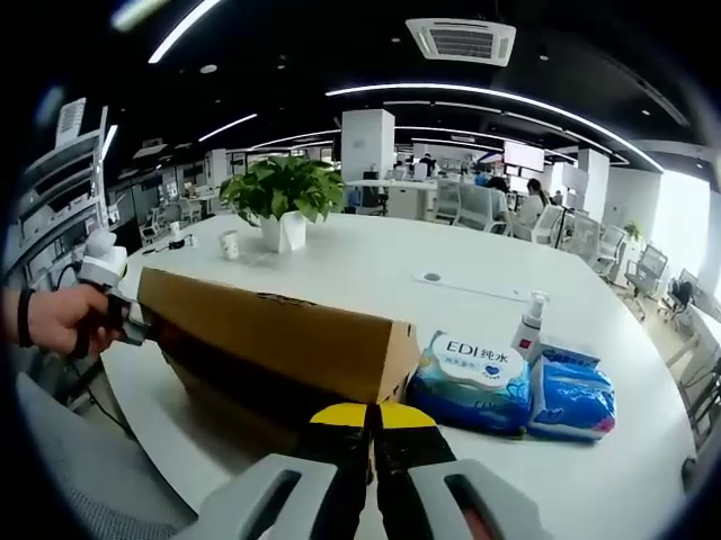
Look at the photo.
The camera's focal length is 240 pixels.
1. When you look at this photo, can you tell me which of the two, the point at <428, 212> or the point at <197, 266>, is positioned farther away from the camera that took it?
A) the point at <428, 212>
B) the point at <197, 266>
A
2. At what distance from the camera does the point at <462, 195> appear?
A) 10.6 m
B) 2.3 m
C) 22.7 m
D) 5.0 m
B
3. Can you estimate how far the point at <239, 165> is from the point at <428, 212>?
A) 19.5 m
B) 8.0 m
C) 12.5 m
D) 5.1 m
D
